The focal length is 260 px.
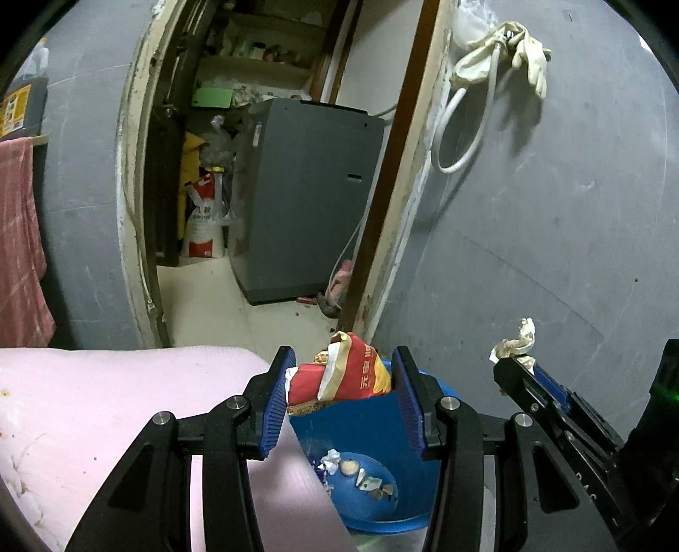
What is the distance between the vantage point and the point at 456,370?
70.9cm

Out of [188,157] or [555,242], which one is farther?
[188,157]

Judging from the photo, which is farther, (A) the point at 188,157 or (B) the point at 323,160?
(A) the point at 188,157

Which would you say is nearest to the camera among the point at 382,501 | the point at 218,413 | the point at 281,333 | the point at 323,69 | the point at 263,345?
the point at 218,413

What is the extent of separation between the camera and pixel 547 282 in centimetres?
46.5

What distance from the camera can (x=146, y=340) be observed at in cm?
55.8

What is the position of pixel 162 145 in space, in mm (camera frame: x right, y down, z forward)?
(-855, -672, 891)

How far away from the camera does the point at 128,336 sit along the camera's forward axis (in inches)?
20.41

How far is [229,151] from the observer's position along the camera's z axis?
48.54 inches

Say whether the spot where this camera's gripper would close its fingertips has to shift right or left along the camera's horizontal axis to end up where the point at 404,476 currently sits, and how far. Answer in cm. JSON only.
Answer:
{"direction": "right", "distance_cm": 12.6}

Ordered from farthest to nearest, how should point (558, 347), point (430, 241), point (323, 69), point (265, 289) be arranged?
point (323, 69) > point (265, 289) > point (430, 241) > point (558, 347)

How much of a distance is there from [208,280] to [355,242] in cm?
75.3

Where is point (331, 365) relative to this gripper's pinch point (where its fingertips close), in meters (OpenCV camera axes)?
(-0.003, -0.008, -0.046)

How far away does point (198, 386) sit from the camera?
188 mm

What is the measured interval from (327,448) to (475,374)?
0.461m

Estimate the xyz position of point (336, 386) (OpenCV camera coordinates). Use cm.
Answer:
(-0.1, 3.4, 8.3)

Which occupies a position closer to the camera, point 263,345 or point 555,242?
point 555,242

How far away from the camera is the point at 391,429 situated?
0.425m

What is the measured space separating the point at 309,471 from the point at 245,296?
104.4cm

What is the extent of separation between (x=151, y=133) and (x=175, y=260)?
3.146ft

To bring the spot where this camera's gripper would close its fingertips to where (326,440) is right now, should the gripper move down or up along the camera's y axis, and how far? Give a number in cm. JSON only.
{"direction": "down", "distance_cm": 26.4}

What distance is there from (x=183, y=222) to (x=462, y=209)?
4.553 ft

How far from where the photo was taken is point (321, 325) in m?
1.115

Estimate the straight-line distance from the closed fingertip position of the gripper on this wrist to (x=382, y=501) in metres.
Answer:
0.480

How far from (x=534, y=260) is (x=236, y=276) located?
3.993 feet

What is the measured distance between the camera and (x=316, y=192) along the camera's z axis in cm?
95.9

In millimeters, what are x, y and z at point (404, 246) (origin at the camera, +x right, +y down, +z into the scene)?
(195, -120, 778)
